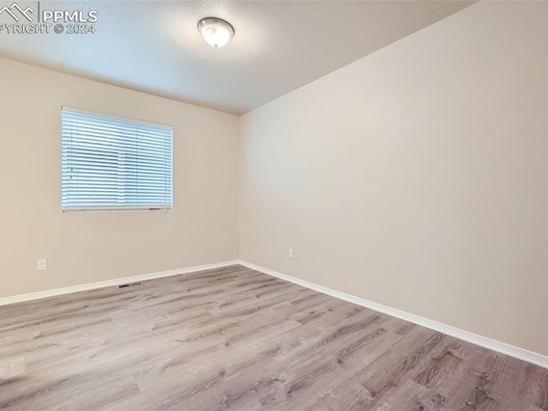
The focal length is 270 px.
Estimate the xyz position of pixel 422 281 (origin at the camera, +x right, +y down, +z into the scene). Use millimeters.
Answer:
(1329, 678, 2319)

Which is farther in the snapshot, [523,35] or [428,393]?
[523,35]

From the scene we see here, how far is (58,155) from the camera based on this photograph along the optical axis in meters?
3.18

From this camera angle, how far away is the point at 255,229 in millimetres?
4342

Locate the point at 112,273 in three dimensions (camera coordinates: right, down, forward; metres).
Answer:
(-2.08, 0.88, 3.54)

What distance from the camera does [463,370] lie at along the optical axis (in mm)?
1680

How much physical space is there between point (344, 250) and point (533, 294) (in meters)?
1.56

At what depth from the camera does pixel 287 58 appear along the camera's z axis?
9.08 ft

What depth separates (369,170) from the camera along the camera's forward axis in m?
2.72

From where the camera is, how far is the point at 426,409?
54.3 inches

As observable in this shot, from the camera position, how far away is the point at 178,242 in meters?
4.07

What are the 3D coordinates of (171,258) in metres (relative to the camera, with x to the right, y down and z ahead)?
(-1.51, 0.78, 3.99)

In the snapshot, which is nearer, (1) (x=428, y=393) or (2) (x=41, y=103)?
(1) (x=428, y=393)

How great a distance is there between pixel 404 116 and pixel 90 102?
3614mm

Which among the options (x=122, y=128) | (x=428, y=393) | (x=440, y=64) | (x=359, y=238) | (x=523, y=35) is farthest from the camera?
(x=122, y=128)

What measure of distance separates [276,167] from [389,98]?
1.82 meters

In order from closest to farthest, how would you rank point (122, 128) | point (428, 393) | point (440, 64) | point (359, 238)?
point (428, 393), point (440, 64), point (359, 238), point (122, 128)

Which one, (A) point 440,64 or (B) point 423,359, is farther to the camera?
(A) point 440,64

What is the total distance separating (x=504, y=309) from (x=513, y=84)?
1614mm

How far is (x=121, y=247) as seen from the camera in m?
3.60

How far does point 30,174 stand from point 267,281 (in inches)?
118

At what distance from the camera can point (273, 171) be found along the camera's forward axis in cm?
397

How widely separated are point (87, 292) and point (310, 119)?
342 centimetres
